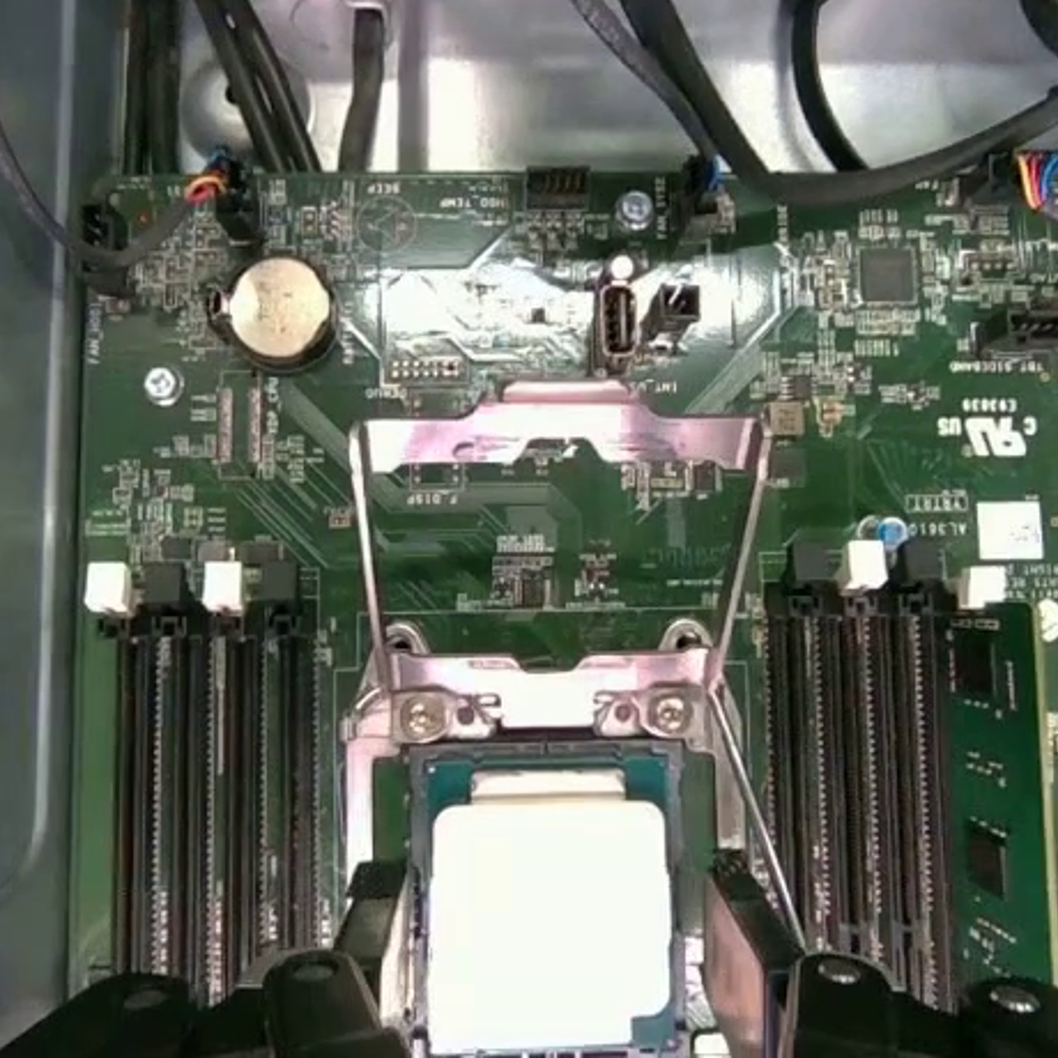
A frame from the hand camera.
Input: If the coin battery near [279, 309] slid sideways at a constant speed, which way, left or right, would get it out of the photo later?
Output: Right
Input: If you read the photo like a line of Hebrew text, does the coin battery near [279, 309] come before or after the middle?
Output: After
